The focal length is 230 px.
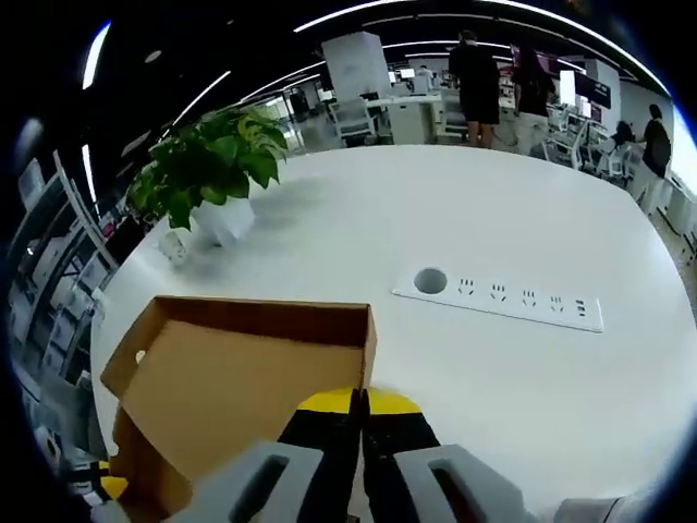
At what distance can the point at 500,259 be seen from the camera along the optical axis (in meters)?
0.28

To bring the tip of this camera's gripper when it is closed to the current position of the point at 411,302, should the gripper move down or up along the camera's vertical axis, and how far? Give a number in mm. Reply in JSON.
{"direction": "up", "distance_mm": 28}

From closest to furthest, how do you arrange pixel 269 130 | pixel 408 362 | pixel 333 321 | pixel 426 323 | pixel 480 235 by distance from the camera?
pixel 333 321 → pixel 408 362 → pixel 426 323 → pixel 480 235 → pixel 269 130

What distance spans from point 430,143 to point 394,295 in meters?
3.01

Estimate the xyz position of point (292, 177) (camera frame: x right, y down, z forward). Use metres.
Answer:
(-0.221, -0.341, 0.691)

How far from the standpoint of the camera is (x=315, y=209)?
0.48m

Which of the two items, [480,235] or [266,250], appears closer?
[480,235]

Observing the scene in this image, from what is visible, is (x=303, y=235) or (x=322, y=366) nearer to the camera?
(x=322, y=366)

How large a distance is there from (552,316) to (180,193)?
0.59 metres

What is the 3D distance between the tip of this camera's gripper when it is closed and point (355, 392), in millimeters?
30

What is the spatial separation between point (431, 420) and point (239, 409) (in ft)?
0.54

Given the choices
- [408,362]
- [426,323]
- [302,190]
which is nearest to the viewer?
[408,362]

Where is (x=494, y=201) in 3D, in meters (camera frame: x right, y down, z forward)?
(0.262, -0.151, 0.371)

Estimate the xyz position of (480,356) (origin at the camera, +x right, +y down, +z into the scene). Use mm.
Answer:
(123, 78, 201)

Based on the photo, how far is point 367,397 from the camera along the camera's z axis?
95 mm

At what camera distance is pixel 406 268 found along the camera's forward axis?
0.997 feet

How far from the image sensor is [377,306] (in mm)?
273

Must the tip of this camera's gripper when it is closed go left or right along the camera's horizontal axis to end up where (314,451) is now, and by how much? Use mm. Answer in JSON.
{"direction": "left", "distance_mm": 25}

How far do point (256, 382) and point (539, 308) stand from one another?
30.7cm

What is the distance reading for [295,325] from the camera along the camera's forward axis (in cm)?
16.8

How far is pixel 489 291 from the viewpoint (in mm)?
249

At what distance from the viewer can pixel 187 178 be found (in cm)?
30.8

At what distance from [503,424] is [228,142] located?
0.54m

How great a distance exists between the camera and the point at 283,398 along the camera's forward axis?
0.478ft

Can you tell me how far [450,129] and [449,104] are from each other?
337 millimetres

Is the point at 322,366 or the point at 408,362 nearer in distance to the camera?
the point at 322,366

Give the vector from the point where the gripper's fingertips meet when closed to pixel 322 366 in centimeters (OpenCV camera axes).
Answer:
(-3.8, 0.9, 3.2)
